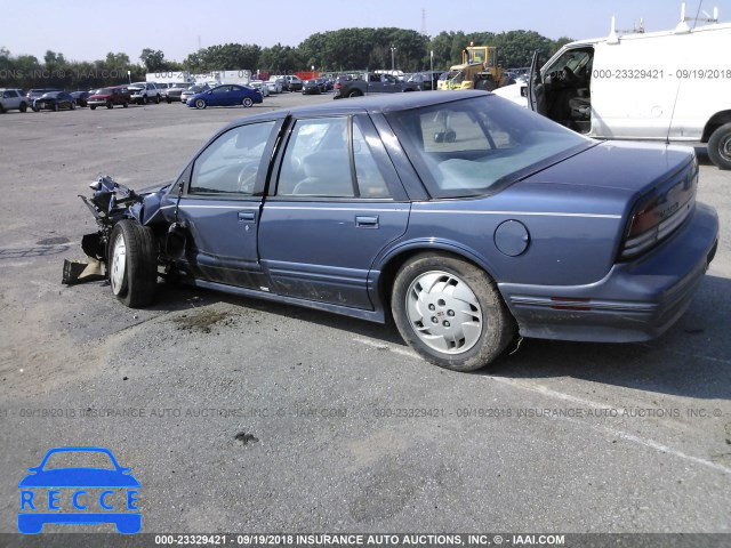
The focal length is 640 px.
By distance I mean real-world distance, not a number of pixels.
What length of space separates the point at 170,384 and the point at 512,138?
9.00 ft

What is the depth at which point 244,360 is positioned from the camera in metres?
4.30

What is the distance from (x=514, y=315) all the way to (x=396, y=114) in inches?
57.2

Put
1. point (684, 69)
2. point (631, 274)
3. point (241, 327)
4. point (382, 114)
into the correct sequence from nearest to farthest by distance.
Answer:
1. point (631, 274)
2. point (382, 114)
3. point (241, 327)
4. point (684, 69)

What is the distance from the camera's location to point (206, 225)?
16.4 ft

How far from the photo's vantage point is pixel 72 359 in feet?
15.0

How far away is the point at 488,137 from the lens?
423 cm

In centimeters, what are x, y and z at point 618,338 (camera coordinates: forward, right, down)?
(329, 130, 33)

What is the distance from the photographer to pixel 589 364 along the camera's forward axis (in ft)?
12.6

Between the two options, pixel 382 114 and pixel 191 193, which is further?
pixel 191 193

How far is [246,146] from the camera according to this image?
4.84m

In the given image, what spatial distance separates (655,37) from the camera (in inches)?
379

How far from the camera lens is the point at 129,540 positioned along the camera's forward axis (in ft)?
8.93

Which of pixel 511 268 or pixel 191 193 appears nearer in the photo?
pixel 511 268

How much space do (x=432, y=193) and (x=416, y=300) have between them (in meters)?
0.65

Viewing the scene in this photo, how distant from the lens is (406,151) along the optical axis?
3.84 meters

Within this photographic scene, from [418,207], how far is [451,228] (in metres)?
0.27

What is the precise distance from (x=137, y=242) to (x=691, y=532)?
14.5ft

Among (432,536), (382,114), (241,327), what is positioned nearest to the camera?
(432,536)

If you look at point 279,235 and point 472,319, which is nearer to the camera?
point 472,319

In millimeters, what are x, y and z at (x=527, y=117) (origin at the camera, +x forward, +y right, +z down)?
(4641, 1174, -1140)

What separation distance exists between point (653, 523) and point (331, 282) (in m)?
2.38

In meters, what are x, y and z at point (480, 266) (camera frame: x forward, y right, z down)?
(3.58, 0.64, -0.04)
